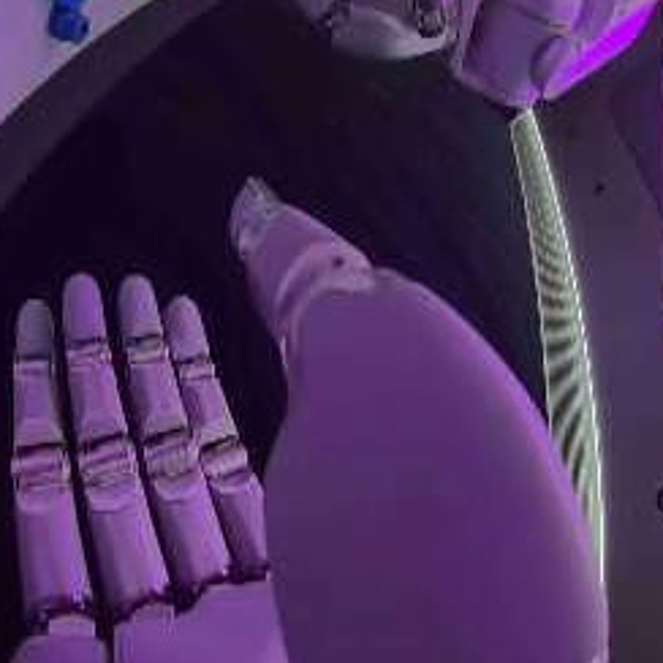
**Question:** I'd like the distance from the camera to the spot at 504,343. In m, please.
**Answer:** Somewhere near 1.35m.

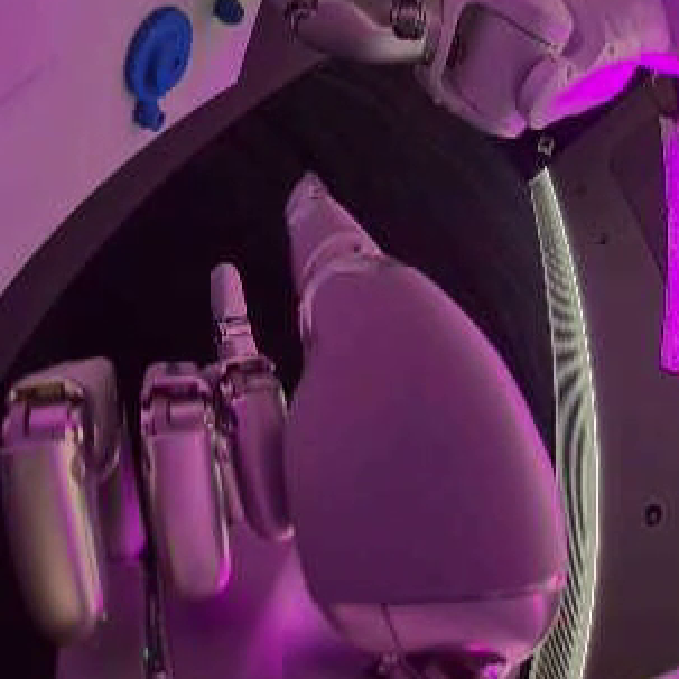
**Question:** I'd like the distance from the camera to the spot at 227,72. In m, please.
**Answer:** Somewhere near 0.27m.

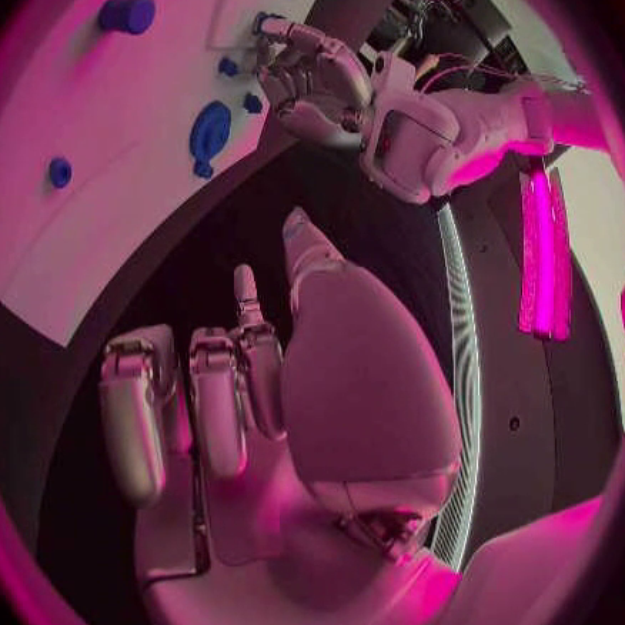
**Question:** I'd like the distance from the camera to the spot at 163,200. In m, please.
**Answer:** Somewhere near 0.17m.

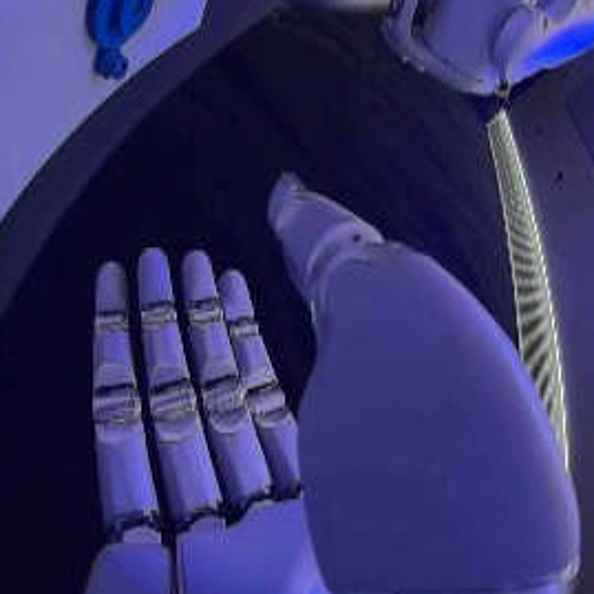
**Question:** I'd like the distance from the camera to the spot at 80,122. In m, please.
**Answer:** Somewhere near 0.19m.

